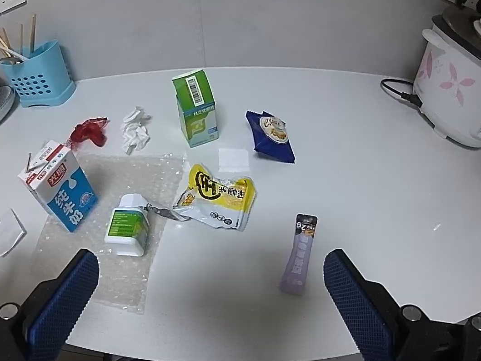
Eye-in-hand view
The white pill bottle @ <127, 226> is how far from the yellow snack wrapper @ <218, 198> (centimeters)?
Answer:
~12.1 cm
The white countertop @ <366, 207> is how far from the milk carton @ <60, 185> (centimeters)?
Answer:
~39.6 cm
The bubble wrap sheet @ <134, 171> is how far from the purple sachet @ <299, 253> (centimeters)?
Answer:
~26.0 cm
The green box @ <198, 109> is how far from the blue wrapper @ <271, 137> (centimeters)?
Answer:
~10.8 cm
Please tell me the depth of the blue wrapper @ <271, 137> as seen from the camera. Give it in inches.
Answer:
~15.2 in
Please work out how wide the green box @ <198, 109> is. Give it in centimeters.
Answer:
~5.3 cm
